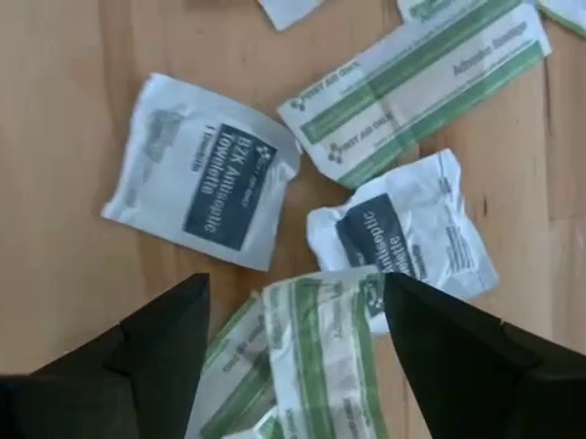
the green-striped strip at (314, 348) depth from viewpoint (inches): 5.2
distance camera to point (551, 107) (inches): 5.4
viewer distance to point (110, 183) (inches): 4.8
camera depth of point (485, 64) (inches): 5.2
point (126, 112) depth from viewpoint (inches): 4.7
